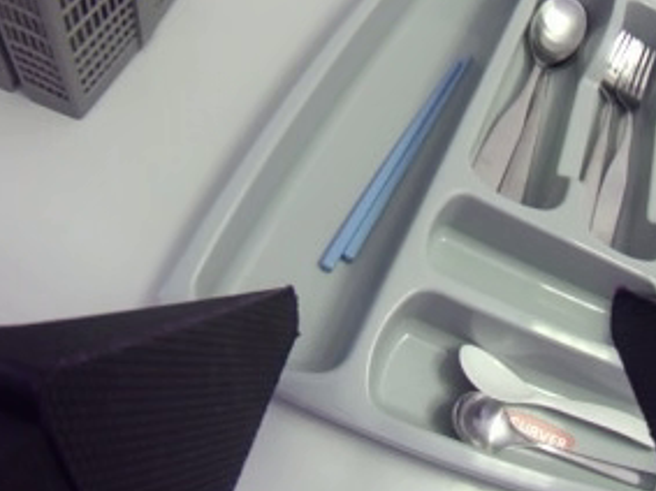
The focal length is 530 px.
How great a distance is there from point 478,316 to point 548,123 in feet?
0.534

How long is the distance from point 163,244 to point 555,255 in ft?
0.645

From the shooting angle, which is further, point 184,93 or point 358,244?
point 184,93

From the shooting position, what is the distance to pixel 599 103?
0.329m

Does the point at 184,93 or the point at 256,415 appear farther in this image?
the point at 184,93

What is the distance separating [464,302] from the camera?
0.221 meters

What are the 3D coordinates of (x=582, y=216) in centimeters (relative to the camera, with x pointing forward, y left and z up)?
(23.7, -12.4, 1.2)

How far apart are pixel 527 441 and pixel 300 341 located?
0.386 ft

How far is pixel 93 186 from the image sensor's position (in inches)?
10.62

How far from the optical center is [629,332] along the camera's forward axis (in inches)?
3.44

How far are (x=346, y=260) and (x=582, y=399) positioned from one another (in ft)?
0.459

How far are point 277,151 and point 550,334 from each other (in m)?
0.151

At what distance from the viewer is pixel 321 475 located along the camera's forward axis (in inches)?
8.84

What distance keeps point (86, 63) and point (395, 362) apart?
226 mm

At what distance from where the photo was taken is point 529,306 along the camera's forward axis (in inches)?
9.99

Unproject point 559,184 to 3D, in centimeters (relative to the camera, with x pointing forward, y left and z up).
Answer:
(25.7, -12.1, 3.1)

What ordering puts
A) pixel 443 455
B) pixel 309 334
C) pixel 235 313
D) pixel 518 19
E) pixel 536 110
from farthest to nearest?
pixel 536 110 → pixel 518 19 → pixel 309 334 → pixel 443 455 → pixel 235 313

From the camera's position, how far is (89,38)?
24.9 centimetres

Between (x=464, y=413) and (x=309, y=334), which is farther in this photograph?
(x=309, y=334)

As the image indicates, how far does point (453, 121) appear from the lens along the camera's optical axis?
0.992 feet

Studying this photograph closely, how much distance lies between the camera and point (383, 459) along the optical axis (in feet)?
0.752

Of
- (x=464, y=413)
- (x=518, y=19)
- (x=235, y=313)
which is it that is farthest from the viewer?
(x=518, y=19)

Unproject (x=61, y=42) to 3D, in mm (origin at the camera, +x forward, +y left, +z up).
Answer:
(229, 141, 92)
